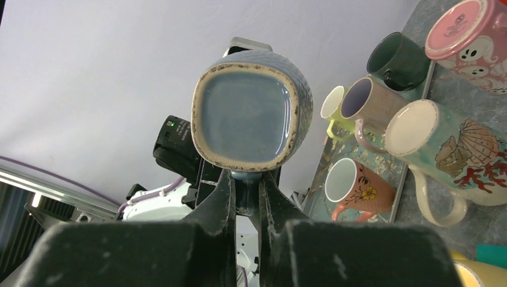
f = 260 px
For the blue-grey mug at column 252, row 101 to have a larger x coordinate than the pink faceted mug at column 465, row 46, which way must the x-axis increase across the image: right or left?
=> left
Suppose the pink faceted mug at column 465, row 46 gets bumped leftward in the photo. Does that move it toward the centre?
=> yes
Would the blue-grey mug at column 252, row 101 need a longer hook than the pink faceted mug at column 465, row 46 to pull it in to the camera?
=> no
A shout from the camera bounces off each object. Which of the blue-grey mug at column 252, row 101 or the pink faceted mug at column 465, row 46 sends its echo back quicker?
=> the blue-grey mug
